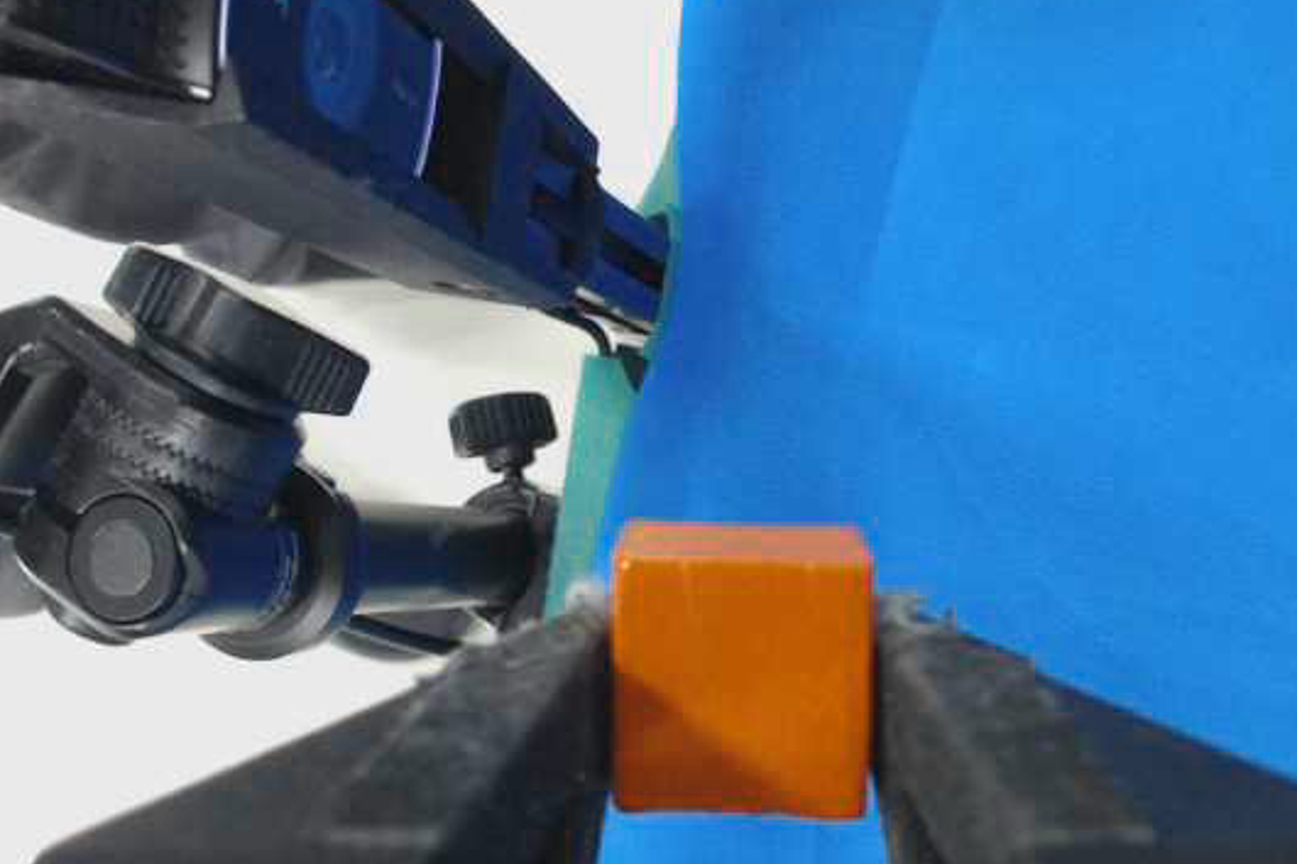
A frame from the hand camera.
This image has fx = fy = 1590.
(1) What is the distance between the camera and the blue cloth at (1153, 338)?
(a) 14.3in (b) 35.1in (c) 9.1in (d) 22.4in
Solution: a
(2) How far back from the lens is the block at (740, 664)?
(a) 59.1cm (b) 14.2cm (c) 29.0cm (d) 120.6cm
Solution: b
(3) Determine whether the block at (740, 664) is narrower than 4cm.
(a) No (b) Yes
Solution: b
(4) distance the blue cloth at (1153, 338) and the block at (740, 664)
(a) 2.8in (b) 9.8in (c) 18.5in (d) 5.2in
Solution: b
